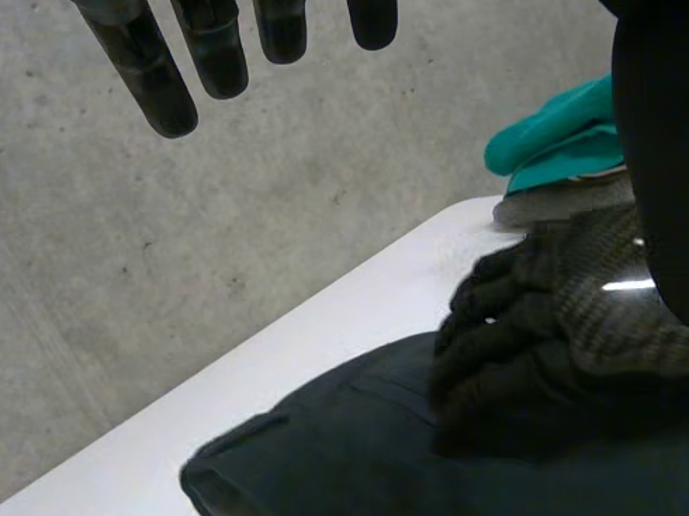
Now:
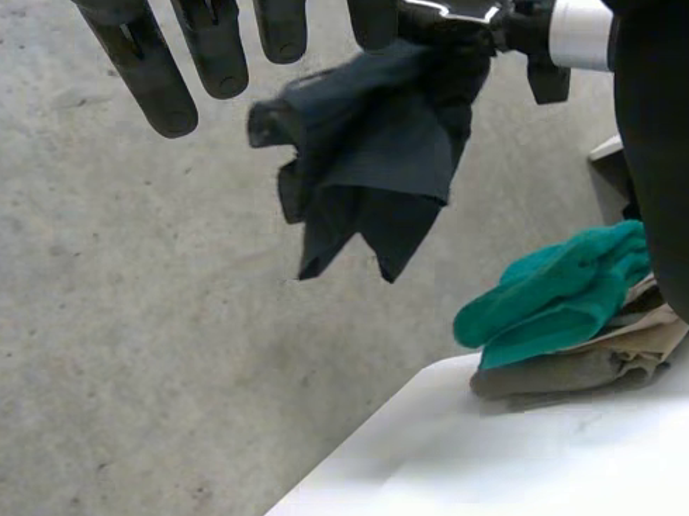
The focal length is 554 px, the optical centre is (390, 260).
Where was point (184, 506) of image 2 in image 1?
[219, 292]
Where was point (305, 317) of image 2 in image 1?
[340, 137]
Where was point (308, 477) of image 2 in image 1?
[332, 285]
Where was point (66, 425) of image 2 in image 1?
[115, 202]
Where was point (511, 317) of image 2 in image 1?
[544, 141]
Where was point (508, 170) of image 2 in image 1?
[563, 19]
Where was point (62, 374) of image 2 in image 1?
[110, 155]
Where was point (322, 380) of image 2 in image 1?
[352, 201]
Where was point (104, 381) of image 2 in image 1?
[149, 168]
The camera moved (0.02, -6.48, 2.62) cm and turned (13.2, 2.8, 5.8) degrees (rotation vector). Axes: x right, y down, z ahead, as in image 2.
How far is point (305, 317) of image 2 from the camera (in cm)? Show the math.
In image 1: (340, 137)
Lens distortion: small
Without the rotation = (340, 137) rotated by (-13.2, -2.8, -5.8) degrees = (308, 273)
Shift in y = 273 − 317 = -44 px
Pixels from centre = 273 − 260 = 13 px
Depth = (focal length × move down − pixels from centre × move ahead) / shift = (554 × (-6.48) − 13 × 2.62) / (-44) = (-3589.92 − 34.06) / (-44) = -3623.98 / (-44) = 82.4 cm
